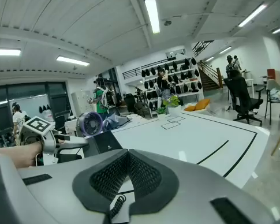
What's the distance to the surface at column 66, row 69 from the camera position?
270.0 centimetres

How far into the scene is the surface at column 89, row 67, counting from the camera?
332.2 centimetres

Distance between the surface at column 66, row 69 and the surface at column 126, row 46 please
267.6 centimetres

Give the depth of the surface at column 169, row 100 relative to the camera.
59.0 centimetres

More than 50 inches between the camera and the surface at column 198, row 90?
Yes

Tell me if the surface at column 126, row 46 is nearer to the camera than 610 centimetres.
Yes

